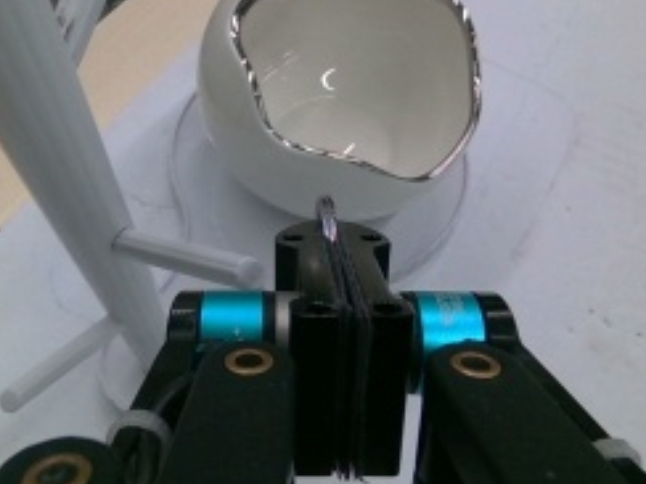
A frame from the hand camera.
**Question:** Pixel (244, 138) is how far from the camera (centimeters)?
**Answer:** About 23.7 cm

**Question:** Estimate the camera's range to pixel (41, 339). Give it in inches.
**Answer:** About 10.6 in

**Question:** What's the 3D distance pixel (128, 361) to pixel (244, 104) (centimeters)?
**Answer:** About 12.7 cm

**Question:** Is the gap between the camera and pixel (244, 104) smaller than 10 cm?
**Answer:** No

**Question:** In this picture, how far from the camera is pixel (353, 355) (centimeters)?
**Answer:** About 8.6 cm

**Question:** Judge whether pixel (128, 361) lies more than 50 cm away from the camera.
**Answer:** No

